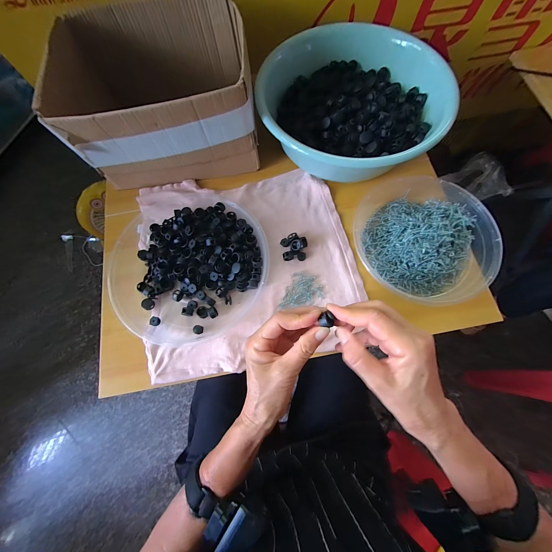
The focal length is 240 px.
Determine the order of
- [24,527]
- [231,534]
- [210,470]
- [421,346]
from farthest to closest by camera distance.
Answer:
[24,527] > [210,470] > [231,534] > [421,346]

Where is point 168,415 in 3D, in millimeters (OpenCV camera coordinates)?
(-360, 467, 799)

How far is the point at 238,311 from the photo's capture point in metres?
0.360

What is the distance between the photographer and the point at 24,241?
3.123 feet

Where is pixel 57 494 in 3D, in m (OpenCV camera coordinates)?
(-0.665, 0.664, 0.726)

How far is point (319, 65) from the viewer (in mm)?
446

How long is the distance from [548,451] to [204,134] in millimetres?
1181

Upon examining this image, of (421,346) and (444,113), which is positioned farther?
(444,113)

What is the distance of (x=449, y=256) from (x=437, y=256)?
0.082ft

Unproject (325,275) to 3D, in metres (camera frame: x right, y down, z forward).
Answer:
(0.078, 0.000, 0.376)

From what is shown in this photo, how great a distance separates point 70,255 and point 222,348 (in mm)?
998

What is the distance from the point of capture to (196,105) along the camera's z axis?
0.301 meters

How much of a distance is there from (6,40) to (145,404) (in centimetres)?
92.9

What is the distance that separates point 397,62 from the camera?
1.371 ft

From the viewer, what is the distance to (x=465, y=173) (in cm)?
56.1

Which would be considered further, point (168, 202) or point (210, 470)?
point (168, 202)

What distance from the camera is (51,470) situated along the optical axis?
74.0 cm

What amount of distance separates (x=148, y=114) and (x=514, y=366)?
1.176 meters

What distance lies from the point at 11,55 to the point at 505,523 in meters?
0.939

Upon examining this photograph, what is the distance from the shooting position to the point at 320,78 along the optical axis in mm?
428

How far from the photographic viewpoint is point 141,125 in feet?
1.034

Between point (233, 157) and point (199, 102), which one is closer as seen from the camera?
point (199, 102)

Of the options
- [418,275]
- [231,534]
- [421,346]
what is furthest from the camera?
[418,275]
